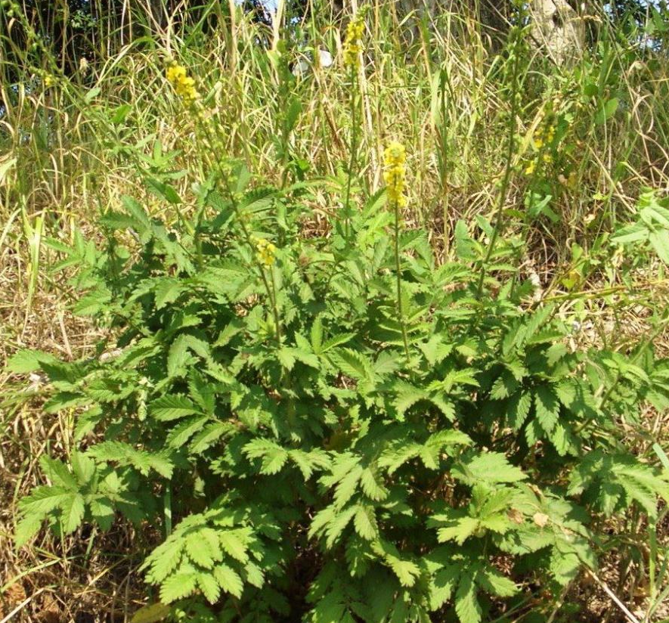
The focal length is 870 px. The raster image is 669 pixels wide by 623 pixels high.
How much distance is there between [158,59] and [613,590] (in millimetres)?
2516

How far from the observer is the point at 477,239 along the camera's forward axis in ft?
9.05

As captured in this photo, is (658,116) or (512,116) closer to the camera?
(512,116)

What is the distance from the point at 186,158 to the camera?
114 inches

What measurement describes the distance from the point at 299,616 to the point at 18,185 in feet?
6.05

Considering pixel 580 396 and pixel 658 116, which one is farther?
pixel 658 116

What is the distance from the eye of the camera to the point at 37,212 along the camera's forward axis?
3.11m

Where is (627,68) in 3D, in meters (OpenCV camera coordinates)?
(1.05, -0.87, 3.10)

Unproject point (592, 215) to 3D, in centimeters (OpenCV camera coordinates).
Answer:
(79, -29, 263)

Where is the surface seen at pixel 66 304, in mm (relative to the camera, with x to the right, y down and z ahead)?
(-838, -22, 2761)

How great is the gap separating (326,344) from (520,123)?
1537mm

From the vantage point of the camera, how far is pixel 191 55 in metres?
3.17

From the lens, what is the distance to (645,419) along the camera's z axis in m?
2.31

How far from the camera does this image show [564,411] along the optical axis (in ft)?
5.93

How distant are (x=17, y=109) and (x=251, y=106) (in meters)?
0.96

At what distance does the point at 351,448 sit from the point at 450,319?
1.15 feet

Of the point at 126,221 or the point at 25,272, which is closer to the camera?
the point at 126,221

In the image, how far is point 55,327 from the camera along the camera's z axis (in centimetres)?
276

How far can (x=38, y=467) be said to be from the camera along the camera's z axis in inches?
98.1

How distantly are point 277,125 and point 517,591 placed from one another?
5.51 ft

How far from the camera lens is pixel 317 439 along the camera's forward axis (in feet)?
6.48
